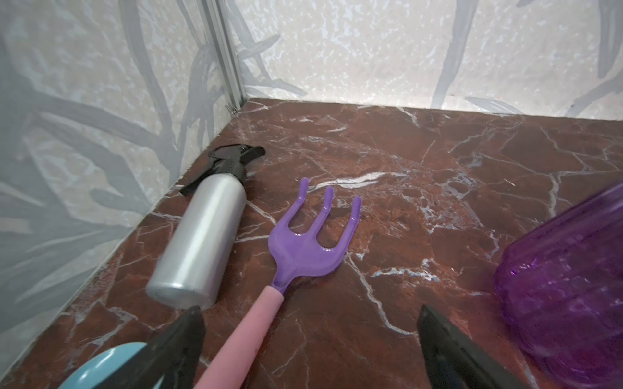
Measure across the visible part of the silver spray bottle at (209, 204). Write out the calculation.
Actual size ~ 17.6 cm
Edges: (176, 307), (230, 144)
Size in pixels = sqrt((230 - 176)**2 + (307 - 144)**2) = 172 px
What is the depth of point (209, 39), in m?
0.38
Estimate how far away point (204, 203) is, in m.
0.20
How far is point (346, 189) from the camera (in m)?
0.26
